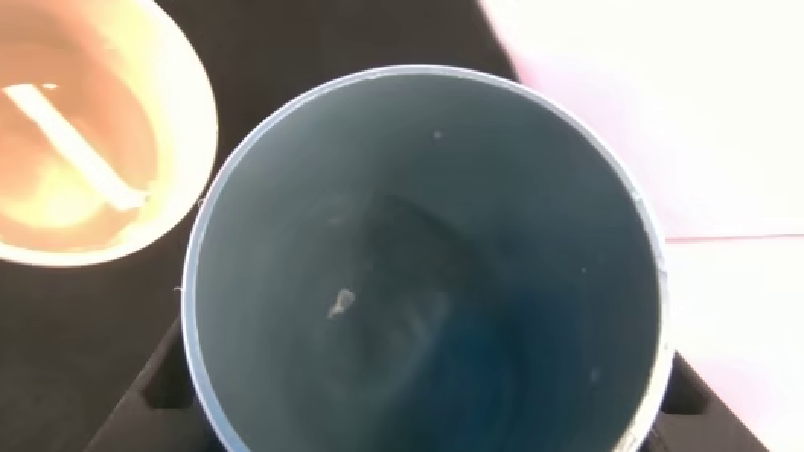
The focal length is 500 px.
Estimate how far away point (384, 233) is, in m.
0.117
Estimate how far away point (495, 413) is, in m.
0.115
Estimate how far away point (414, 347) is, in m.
0.123
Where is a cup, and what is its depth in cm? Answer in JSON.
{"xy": [425, 283], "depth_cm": 12.2}
